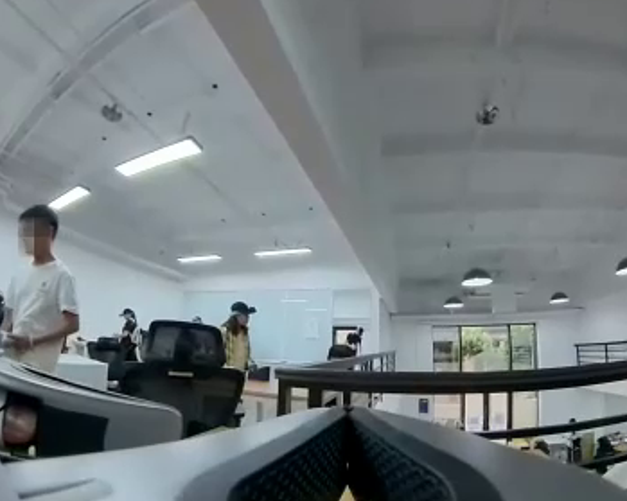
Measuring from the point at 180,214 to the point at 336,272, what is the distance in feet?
12.121

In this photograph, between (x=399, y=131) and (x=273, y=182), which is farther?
(x=273, y=182)

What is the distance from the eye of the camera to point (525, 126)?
106.68 inches

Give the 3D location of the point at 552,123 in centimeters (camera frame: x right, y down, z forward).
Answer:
(289.8, -172.6, 251.3)

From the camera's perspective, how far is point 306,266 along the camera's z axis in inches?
253.19

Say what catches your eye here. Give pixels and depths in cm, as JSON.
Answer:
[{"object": "black railing", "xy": [541, 377], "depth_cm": 71.3}]

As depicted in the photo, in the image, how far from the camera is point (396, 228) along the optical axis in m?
5.528

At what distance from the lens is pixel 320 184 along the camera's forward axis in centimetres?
188.8

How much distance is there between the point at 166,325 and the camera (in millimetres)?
1013

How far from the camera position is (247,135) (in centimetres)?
365.0

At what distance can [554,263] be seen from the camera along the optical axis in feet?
16.877

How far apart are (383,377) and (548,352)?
6895 millimetres

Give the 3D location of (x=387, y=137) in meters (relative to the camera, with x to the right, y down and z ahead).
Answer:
(0.937, -1.522, 3.428)

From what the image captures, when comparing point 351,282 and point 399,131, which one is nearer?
point 399,131

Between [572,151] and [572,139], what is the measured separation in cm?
27.3

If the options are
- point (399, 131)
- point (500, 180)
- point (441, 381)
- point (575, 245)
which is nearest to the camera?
point (441, 381)

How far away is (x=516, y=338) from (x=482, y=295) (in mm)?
1406

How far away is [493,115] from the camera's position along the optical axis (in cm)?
181.3
